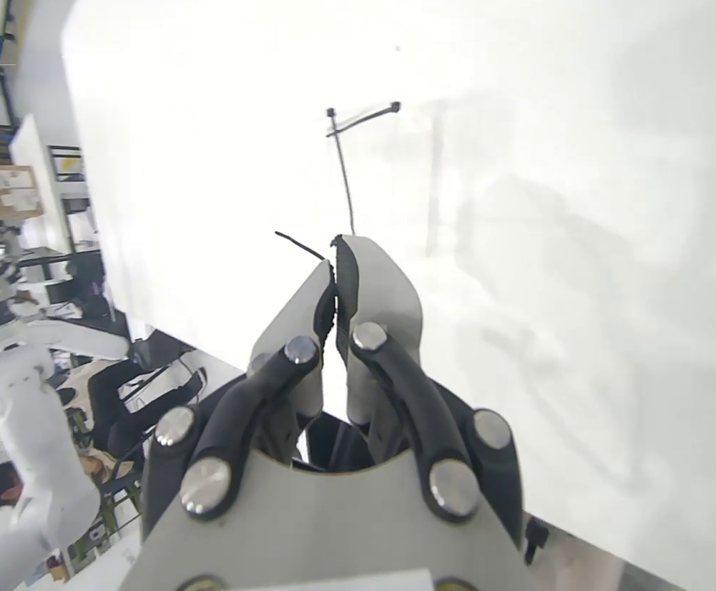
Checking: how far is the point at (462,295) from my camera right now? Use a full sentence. As far as I can tell, the point at (462,295) is 21.1 centimetres from the camera.
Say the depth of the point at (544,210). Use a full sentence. The point at (544,210) sits 17.2 centimetres from the camera.
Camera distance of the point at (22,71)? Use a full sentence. In this image, the depth of the point at (22,71) is roughly 289.6 centimetres.
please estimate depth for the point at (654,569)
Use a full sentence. Looking through the camera, the point at (654,569) is about 18.9 centimetres away.
